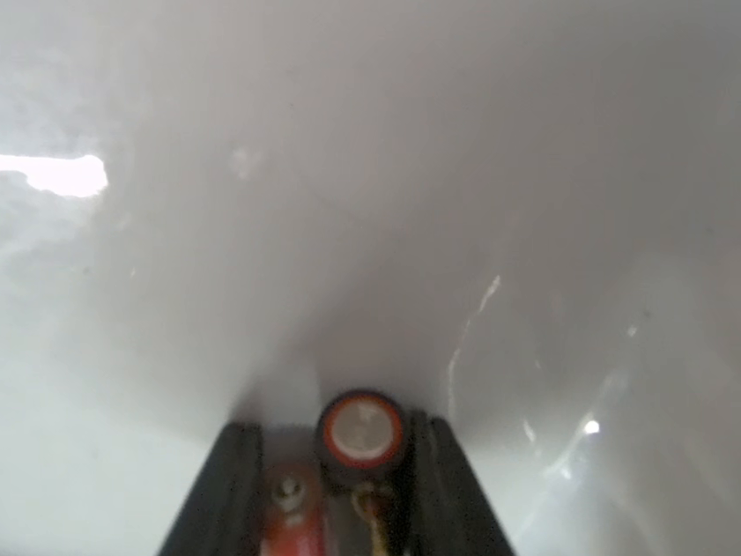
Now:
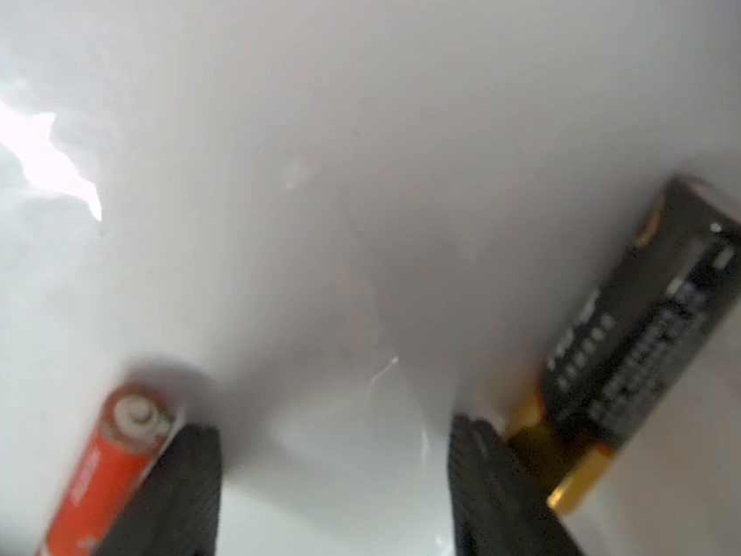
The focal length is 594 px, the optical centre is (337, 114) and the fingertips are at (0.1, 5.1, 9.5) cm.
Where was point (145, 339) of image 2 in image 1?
[167, 356]
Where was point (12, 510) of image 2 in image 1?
[104, 549]
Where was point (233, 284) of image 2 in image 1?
[234, 281]
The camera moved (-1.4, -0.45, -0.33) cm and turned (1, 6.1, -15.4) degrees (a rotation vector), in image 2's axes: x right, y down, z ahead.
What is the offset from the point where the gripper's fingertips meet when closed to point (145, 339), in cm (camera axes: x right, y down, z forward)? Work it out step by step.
Match in image 1: (167, 356)
Lens distortion: small
With the camera's turn undone = (167, 356) rotated by (-1, -6.1, 15.4) degrees = (32, 313)
Parallax in x = 32 - 145 = -113 px
Pixels from centre = 32 - 337 = -305 px
Depth = (focal length * move right - pixels from centre * move ahead) / parallax = (594 * (-1.4) - (-305) * (-0.33)) / (-113) = (-831.6 - 100.65) / (-113) = -932.25 / (-113) = 8.2 cm
Right of the camera ≈ -2.7 cm
Down from the camera ≈ 2.9 cm
From the fingertips = (right, down, depth) - fingertips = (-2.7, 2.9, 8.2) - (0.1, 5.1, 9.5) = (-2.8, -2.2, -1.3) cm
Between the fingers? no
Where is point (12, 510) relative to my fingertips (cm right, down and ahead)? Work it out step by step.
Match in image 1: (104, 549)
Lens distortion: small
With the camera's turn undone = (104, 549) rotated by (-1, -6.1, 15.4) degrees = (-95, 500)
Parallax in x = -95 - 12 = -107 px
Pixels from centre = -95 - 337 = -432 px
Depth = (focal length * move right - pixels from centre * move ahead) / parallax = (594 * (-1.4) - (-432) * (-0.33)) / (-107) = (-831.6 - 142.56) / (-107) = -974.16 / (-107) = 9.1 cm
Right of the camera ≈ -5.0 cm
Down from the camera ≈ 5.7 cm
From the fingertips = (right, down, depth) - fingertips = (-5.0, 5.7, 9.1) - (0.1, 5.1, 9.5) = (-5.1, 0.6, -0.4) cm
Between the fingers? no
